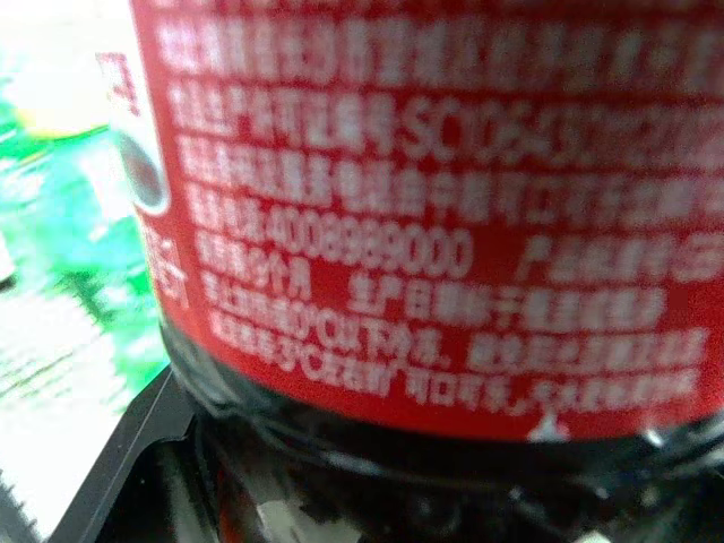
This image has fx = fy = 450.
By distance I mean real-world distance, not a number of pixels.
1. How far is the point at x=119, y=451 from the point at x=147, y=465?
roughly 0.4 cm
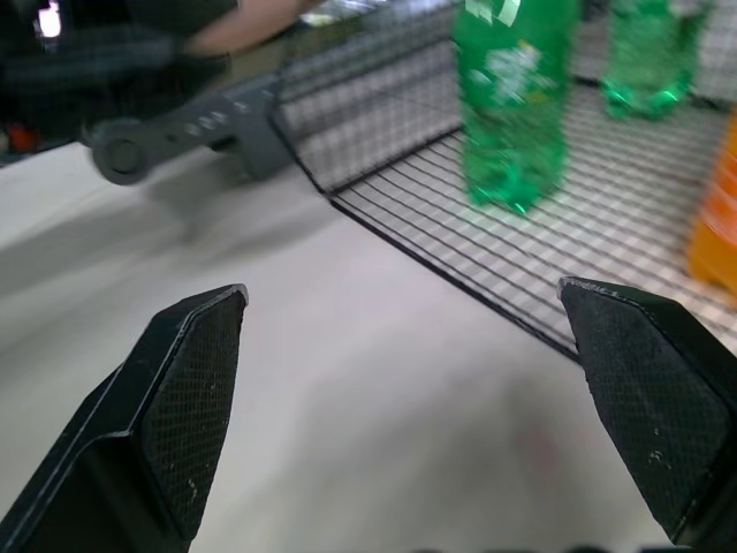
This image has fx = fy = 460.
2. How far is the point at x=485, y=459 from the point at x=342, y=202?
roughly 21.0 cm
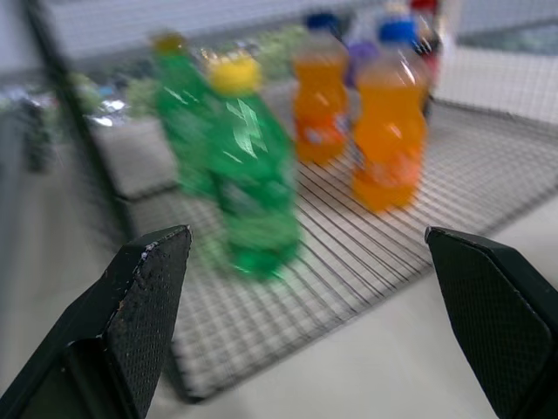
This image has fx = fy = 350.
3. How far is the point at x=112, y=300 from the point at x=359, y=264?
roughly 23.5 cm
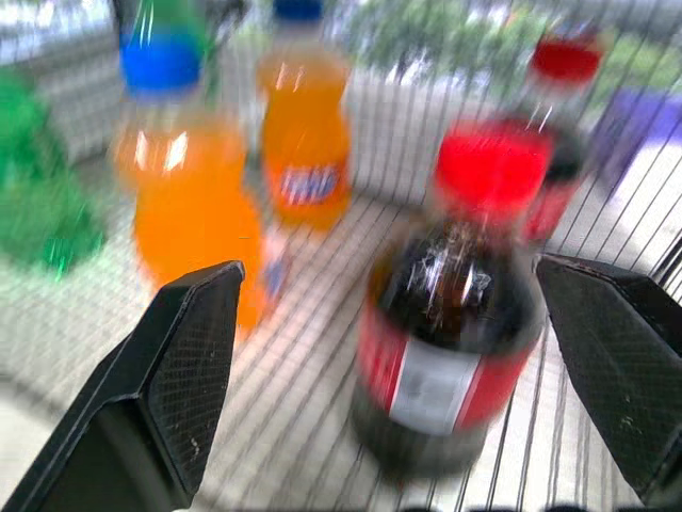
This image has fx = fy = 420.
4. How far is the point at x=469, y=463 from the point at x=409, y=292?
roughly 11.1 cm
